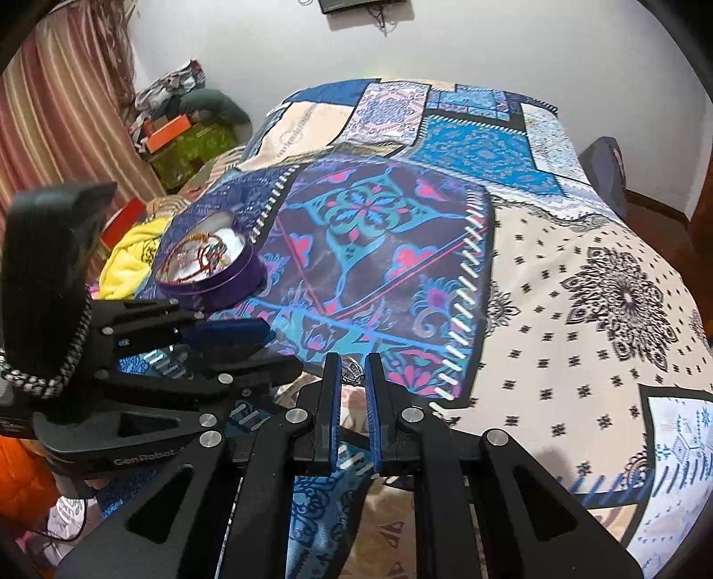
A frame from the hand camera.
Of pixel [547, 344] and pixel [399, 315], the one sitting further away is pixel [399, 315].
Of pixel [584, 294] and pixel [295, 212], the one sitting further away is pixel [295, 212].
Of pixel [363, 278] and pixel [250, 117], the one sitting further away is pixel [250, 117].
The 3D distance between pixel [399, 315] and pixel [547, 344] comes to 99 mm.
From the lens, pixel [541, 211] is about 211 mm away.
